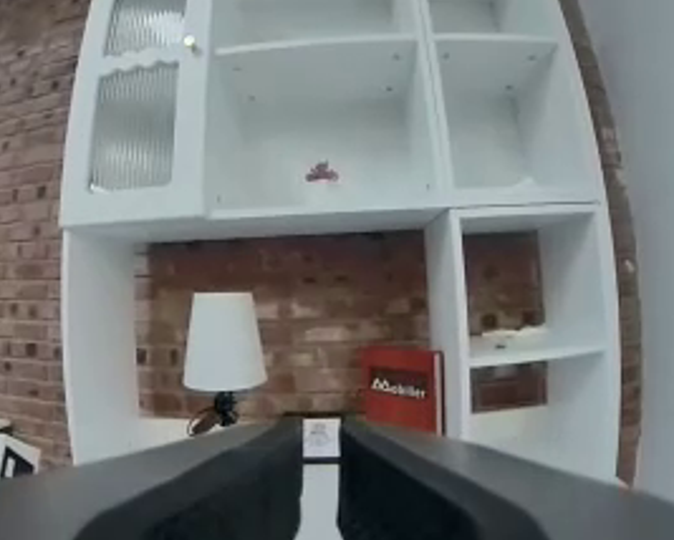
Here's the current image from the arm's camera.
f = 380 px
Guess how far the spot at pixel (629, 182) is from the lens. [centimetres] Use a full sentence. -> The camera sees the spot at pixel (629, 182) at a depth of 88.6 cm.
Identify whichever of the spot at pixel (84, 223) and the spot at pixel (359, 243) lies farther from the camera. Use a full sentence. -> Given the spot at pixel (84, 223) and the spot at pixel (359, 243), the farther one from the lens is the spot at pixel (359, 243).
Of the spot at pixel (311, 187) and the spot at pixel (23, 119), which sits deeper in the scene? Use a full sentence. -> Looking at the spot at pixel (311, 187) and the spot at pixel (23, 119), the one further back is the spot at pixel (23, 119).
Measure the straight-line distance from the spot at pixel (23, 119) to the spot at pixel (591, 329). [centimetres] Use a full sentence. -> The distance separating the spot at pixel (23, 119) and the spot at pixel (591, 329) is roughly 164.8 cm.
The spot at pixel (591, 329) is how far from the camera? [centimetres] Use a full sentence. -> The camera sees the spot at pixel (591, 329) at a depth of 63.4 cm.
